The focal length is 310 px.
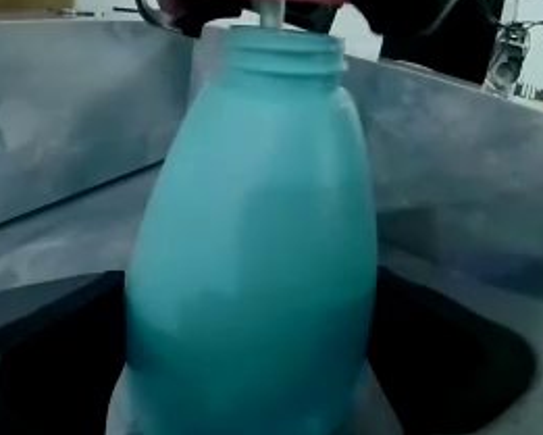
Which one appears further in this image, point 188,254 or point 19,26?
point 19,26

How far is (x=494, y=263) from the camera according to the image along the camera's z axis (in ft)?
0.694

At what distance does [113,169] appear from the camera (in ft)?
0.782

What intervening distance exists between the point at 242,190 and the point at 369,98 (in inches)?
6.90

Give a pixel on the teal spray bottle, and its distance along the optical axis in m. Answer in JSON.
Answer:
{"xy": [254, 257], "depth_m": 0.061}

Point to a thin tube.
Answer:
(275,19)

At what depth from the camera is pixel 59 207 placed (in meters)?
0.207

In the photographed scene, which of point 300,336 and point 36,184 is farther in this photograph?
point 36,184

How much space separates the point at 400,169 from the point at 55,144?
239mm

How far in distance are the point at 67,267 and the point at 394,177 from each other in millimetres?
220

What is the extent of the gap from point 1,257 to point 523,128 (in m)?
0.324

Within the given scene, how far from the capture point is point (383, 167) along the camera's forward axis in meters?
0.218

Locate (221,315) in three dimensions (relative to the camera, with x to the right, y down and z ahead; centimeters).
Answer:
(-1.0, 2.0, 6.5)

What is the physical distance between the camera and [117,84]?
198mm

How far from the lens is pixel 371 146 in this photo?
0.707 ft

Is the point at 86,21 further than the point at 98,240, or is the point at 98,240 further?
the point at 98,240

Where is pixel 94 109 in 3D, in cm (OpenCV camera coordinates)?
(-12.7, -7.1, 19.3)

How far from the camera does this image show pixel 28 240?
0.175 m

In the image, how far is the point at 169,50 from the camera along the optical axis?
0.223 metres
